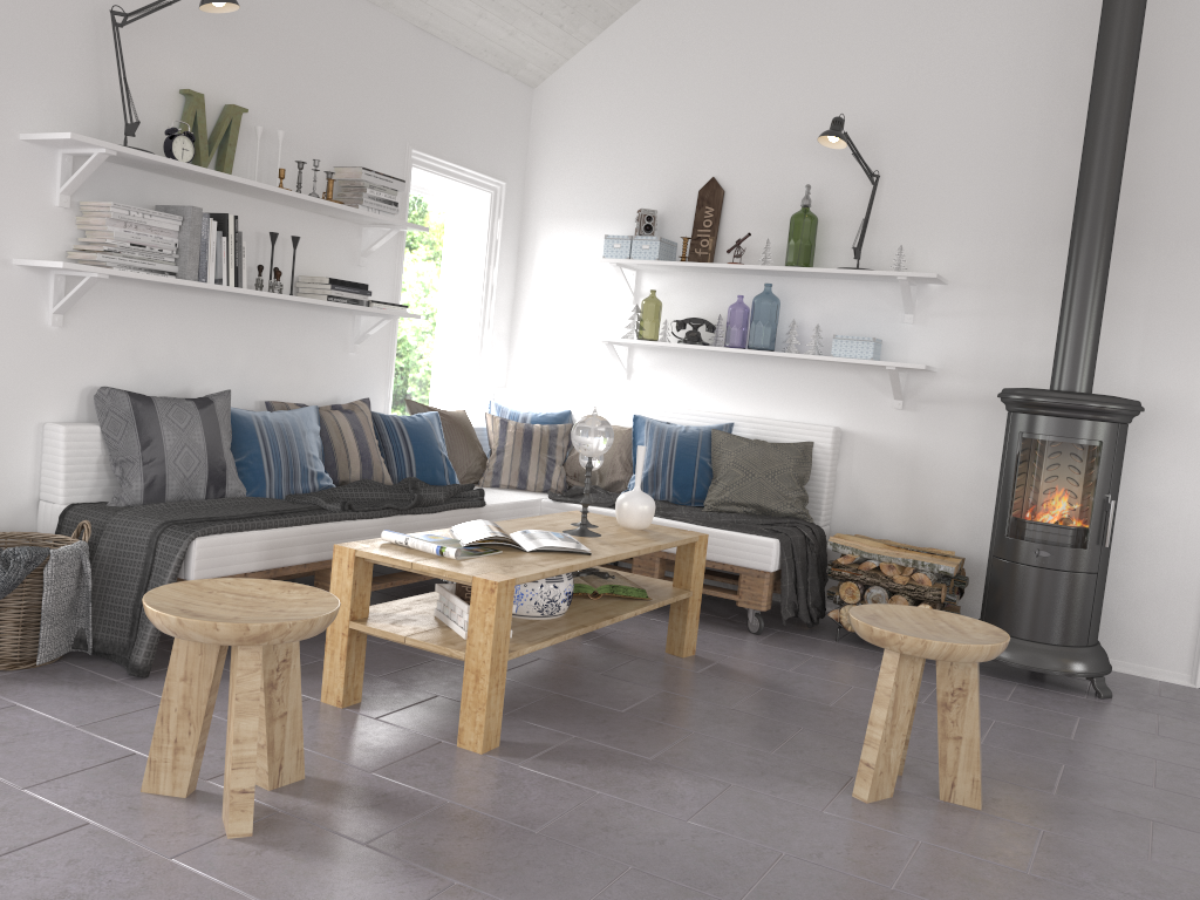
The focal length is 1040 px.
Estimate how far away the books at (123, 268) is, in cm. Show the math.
Edges: (70, 261), (176, 274)
Actual size ≈ 38.4 cm
Size in the image = √((176 − 70)² + (274 − 261)²) = 107 px
Distance = focal length × actual size / size in the image = 1040 × 38.4 / 107 = 373.2 cm
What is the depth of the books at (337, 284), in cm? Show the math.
Edges: (297, 280), (368, 286)
Actual size ≈ 31.7 cm
Size in the image = √((368 − 297)² + (286 − 280)²) = 71 px
Distance = focal length × actual size / size in the image = 1040 × 31.7 / 71 = 464.3 cm
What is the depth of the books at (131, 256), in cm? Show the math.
Edges: (77, 249), (176, 264)
Actual size ≈ 36.1 cm
Size in the image = √((176 − 77)² + (264 − 249)²) = 100 px
Distance = focal length × actual size / size in the image = 1040 × 36.1 / 100 = 375.4 cm
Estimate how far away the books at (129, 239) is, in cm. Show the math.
Edges: (83, 233), (176, 244)
Actual size ≈ 33.8 cm
Size in the image = √((176 − 83)² + (244 − 233)²) = 94 px
Distance = focal length × actual size / size in the image = 1040 × 33.8 / 94 = 374.0 cm
